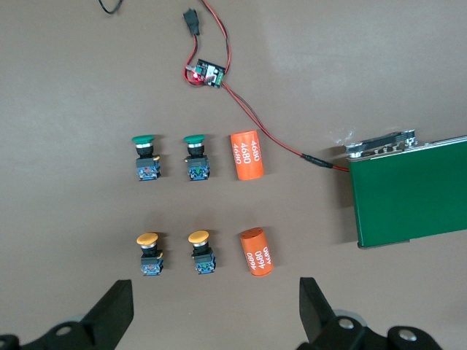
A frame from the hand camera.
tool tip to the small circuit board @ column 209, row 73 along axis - 33.2 cm
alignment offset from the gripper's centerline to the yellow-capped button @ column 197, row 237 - 6.2 cm left, 8.0 cm down
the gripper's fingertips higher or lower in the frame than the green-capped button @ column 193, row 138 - lower
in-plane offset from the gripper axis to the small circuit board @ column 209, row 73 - 3.4 cm left, 21.1 cm up
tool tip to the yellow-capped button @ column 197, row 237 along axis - 35.9 cm
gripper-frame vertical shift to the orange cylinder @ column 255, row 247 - 9.3 cm down
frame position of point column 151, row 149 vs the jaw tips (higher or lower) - higher
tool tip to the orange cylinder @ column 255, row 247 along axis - 34.0 cm
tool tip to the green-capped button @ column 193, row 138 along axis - 32.6 cm
